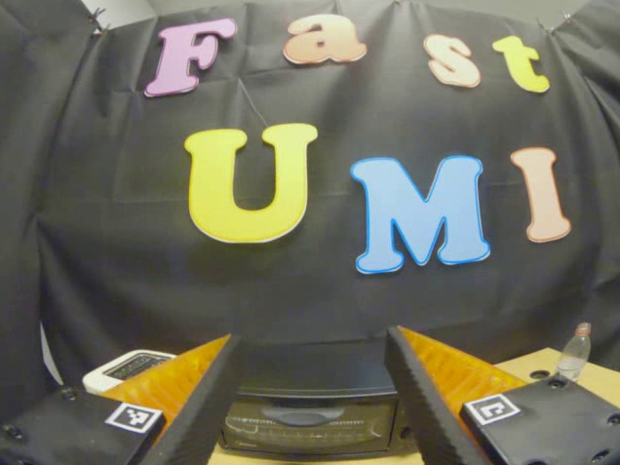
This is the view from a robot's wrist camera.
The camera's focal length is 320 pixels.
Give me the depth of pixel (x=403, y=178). About 790 mm
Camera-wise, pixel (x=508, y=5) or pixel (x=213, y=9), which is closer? Pixel (x=213, y=9)
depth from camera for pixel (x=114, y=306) About 749 mm
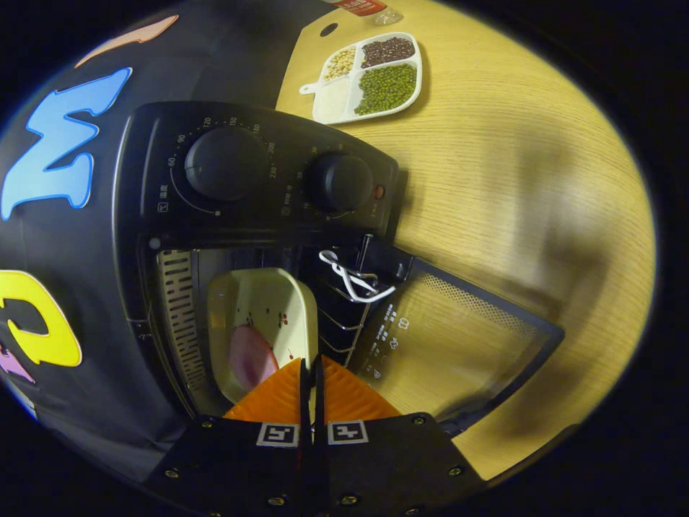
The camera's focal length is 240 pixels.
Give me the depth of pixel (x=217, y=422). About 53 mm
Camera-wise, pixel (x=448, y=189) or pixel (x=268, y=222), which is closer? Pixel (x=268, y=222)
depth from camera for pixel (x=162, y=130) About 62 mm
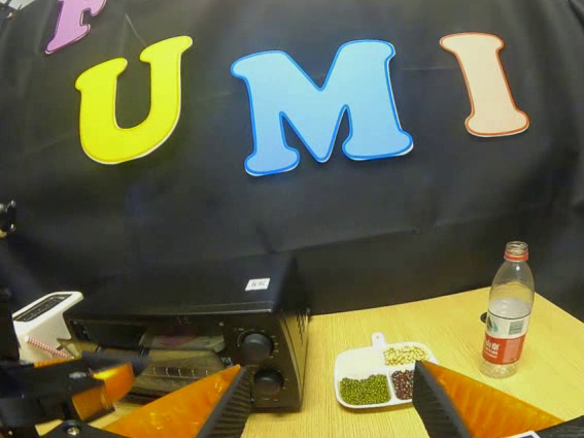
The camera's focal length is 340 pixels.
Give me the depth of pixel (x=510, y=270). About 309 mm
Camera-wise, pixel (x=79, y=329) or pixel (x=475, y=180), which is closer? Pixel (x=79, y=329)
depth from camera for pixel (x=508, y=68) About 515 mm
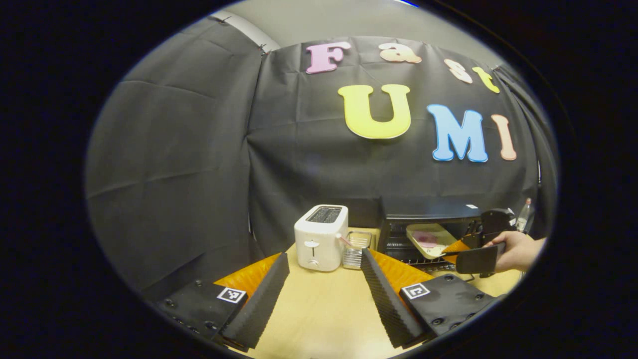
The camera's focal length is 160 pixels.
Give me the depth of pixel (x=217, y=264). About 521 mm
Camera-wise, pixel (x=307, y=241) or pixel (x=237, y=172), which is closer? Pixel (x=307, y=241)
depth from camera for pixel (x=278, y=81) About 776 mm
